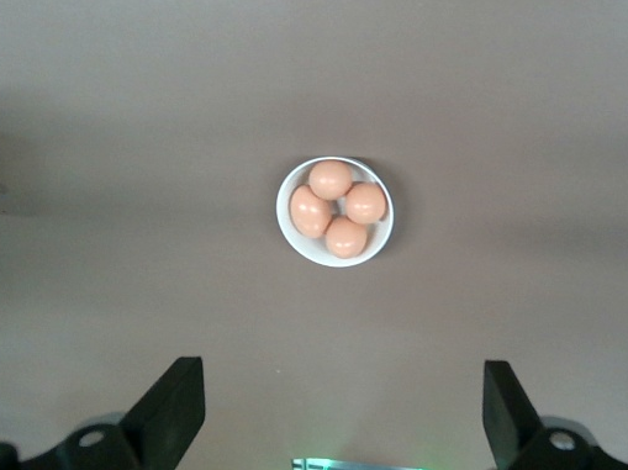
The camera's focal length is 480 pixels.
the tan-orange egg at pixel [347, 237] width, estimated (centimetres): 4.2
